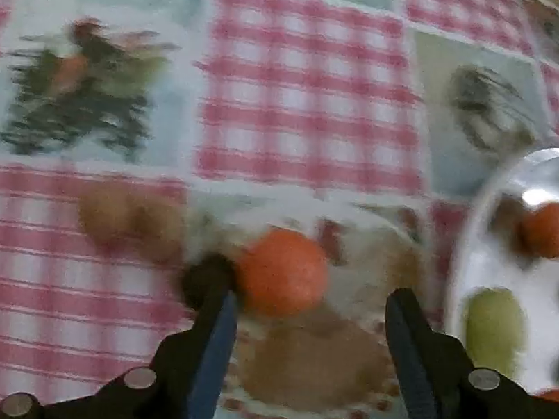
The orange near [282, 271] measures 37 mm across.
